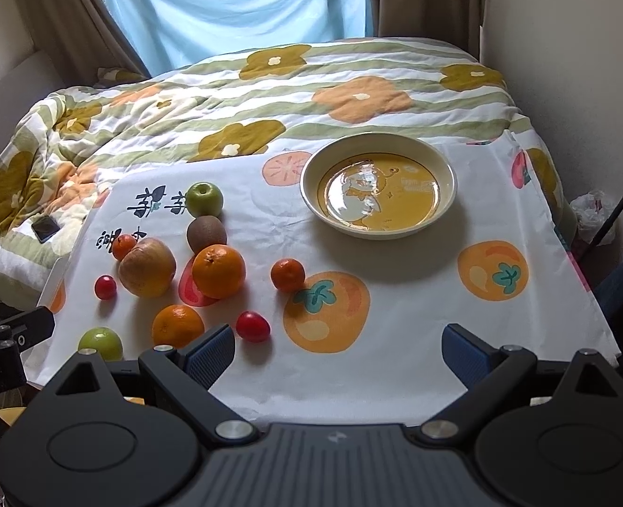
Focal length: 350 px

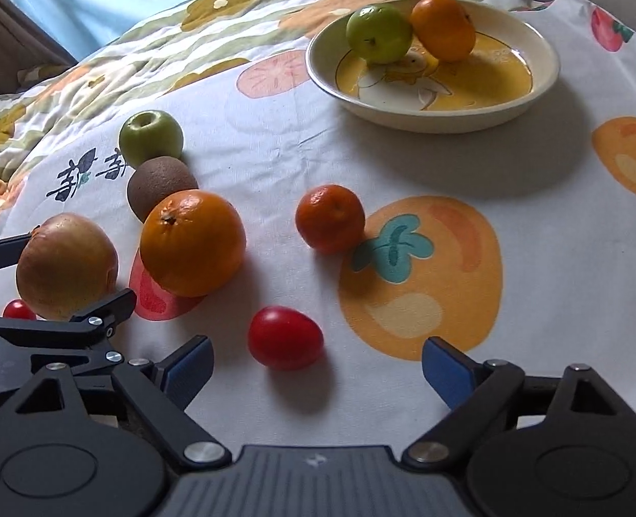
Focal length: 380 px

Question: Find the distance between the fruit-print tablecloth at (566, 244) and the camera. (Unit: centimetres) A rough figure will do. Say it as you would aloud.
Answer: eighteen centimetres

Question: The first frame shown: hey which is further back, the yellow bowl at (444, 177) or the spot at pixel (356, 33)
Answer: the spot at pixel (356, 33)

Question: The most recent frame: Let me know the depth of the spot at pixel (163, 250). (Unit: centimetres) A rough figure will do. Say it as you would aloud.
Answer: nineteen centimetres

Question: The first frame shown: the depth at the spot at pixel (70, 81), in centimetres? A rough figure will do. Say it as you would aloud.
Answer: one hundred forty centimetres

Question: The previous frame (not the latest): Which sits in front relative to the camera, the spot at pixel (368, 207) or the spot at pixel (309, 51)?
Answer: the spot at pixel (368, 207)

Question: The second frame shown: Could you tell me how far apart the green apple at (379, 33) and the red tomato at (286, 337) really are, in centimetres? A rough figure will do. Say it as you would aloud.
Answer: twenty-four centimetres

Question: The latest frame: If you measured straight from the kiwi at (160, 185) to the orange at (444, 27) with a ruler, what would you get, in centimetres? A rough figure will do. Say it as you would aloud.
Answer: twenty-four centimetres

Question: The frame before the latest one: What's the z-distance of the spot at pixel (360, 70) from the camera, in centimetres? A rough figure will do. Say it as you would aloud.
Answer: one hundred seven centimetres

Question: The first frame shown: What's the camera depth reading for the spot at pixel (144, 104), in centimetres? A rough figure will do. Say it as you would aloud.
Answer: one hundred thirteen centimetres

